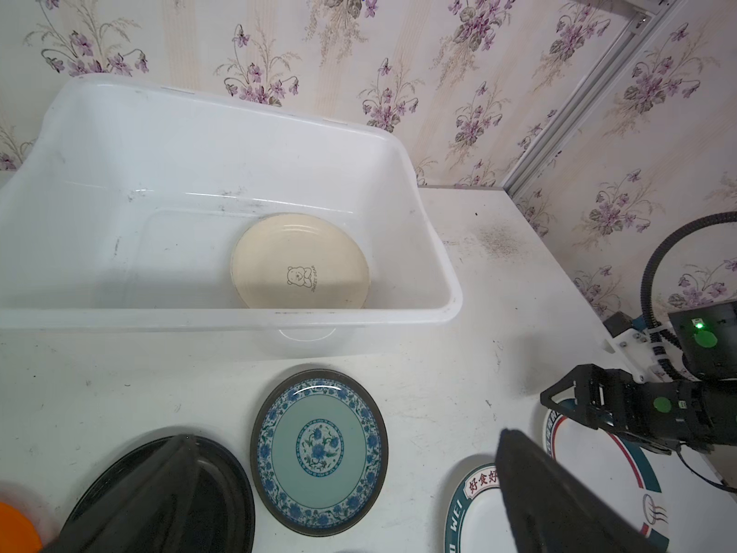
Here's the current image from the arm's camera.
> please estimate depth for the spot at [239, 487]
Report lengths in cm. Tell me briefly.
It's 29.2 centimetres away.
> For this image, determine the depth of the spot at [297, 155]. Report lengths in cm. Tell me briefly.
Depth: 46.5 centimetres.
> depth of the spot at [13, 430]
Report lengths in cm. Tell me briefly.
Roughly 26.4 centimetres.
